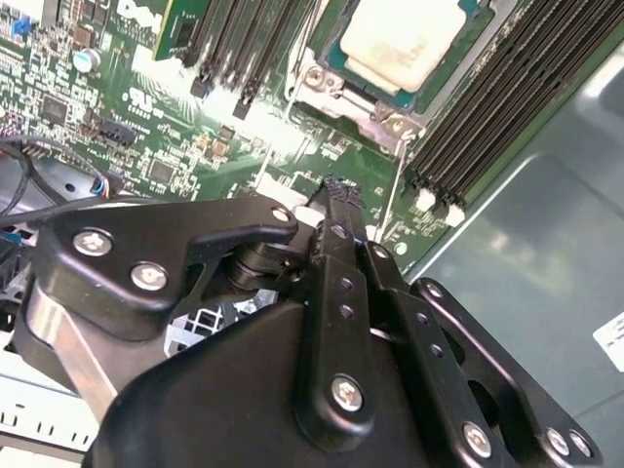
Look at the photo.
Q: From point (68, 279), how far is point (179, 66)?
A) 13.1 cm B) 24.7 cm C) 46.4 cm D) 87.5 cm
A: A)
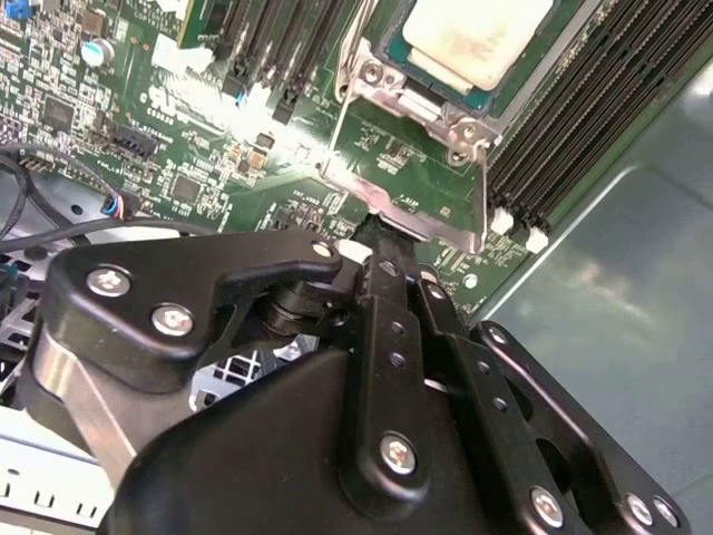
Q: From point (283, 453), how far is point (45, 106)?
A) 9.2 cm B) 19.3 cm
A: B)
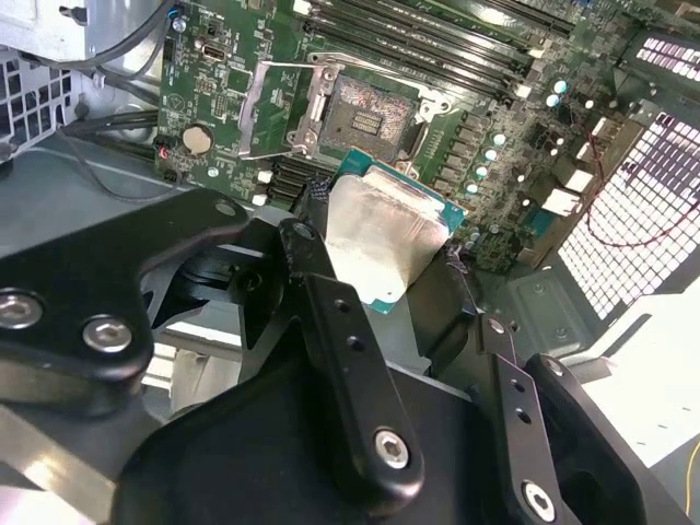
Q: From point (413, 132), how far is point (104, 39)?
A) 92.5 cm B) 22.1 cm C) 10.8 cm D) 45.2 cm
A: B)
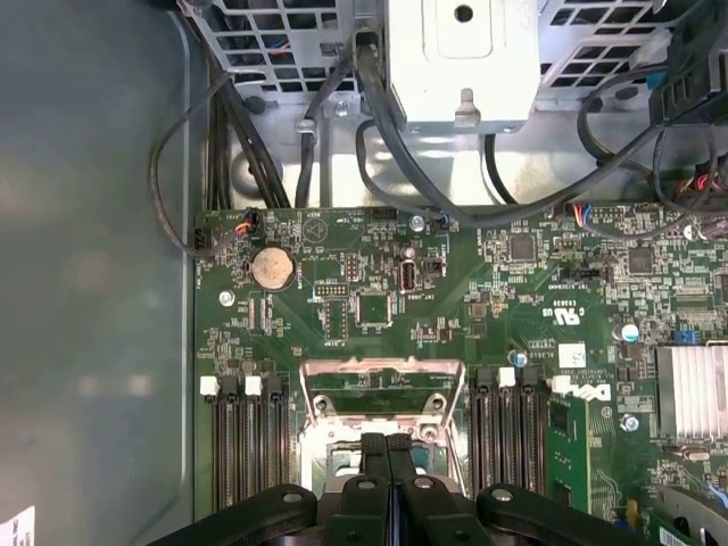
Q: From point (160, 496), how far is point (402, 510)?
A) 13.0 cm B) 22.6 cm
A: A)
